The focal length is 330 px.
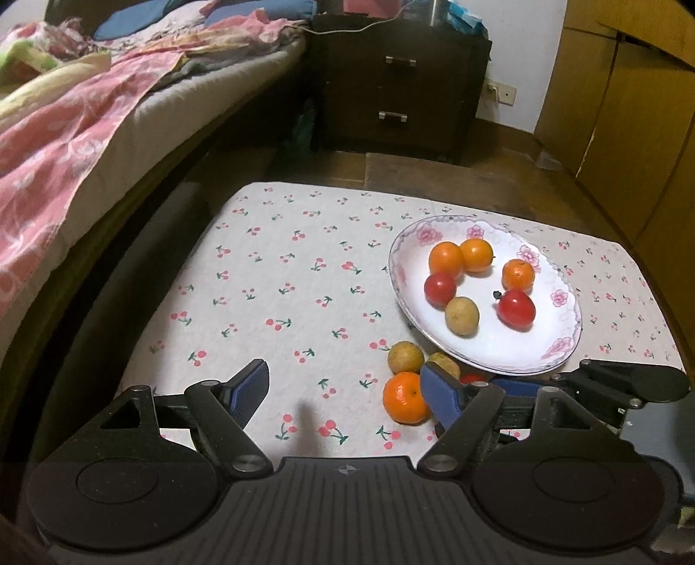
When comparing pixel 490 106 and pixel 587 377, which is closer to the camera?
pixel 587 377

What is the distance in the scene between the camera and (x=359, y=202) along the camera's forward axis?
370 millimetres

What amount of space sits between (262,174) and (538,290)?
1.684 ft

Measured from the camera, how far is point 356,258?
0.307m

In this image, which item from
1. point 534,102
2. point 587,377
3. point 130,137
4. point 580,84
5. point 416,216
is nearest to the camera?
point 587,377

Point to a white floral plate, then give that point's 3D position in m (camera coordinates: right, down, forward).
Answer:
(551, 347), at (0.169, 0.046, 0.226)

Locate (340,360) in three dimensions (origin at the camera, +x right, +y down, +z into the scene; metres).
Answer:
(-0.005, 0.049, 0.230)

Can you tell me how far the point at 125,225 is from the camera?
224mm

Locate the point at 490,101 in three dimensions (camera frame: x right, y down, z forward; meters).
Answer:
(0.641, -0.853, 1.167)

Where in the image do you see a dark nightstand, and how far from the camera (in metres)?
[395, 82], 0.853 metres

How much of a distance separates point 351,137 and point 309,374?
3.202 feet

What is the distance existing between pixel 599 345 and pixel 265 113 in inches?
25.72

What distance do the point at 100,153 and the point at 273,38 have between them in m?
0.582

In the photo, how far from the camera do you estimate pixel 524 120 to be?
3.923ft

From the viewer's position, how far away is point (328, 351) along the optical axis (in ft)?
0.769

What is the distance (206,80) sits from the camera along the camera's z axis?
0.971 ft

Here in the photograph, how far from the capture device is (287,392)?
209mm

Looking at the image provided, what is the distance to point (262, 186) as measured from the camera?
1.263 feet

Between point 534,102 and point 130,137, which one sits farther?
point 534,102

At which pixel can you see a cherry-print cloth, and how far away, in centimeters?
[282,282], 27.5 centimeters
